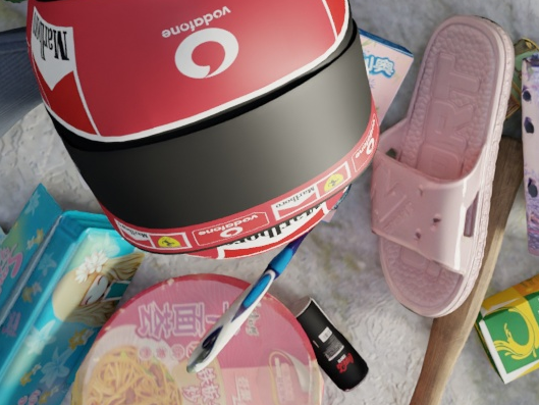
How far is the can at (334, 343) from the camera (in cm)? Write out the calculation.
Edges: (295, 304), (358, 385)
True size ≈ 8.5 cm
Size in pixels = √((358 - 295)² + (385 - 304)²) = 103 px
Focal length ≈ 930 px
Distance = focal length × true size / size in pixels = 930 × 8.5 / 103 = 76.7 cm
